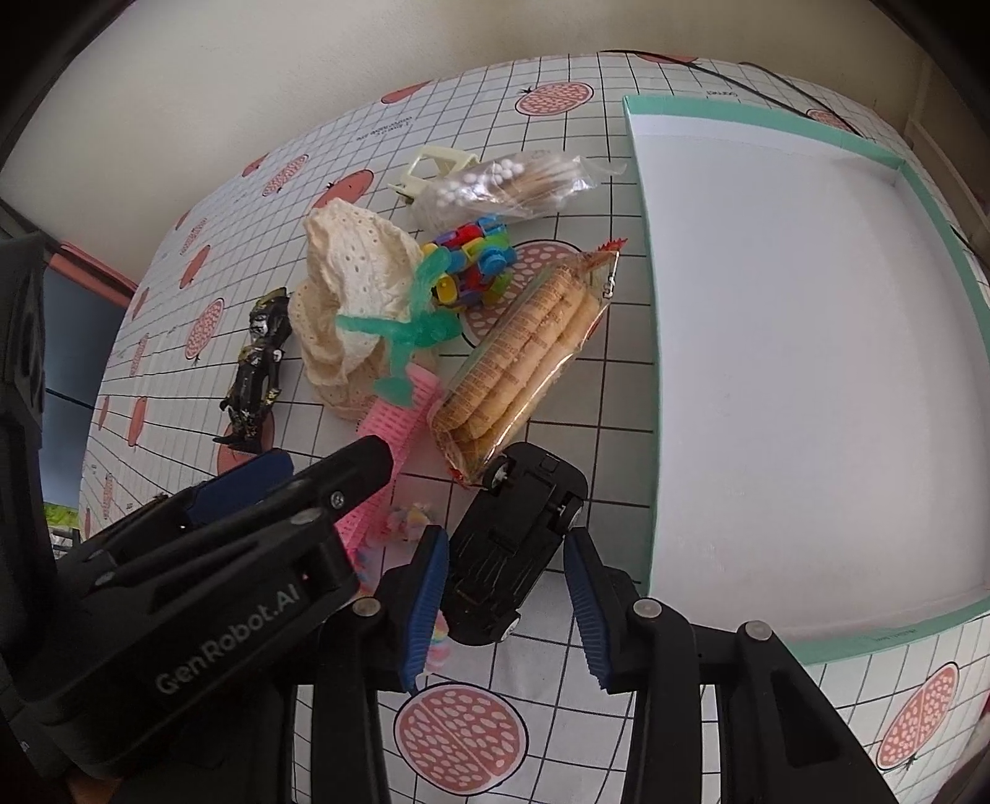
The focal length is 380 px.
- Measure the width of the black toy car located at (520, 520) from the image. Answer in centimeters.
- 3.3cm
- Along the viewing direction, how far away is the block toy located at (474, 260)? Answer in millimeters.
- 147mm
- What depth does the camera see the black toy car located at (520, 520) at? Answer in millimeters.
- 122mm
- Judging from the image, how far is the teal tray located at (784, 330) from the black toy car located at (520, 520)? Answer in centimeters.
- 13.9cm
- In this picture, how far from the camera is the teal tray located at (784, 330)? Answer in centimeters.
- 12.8cm
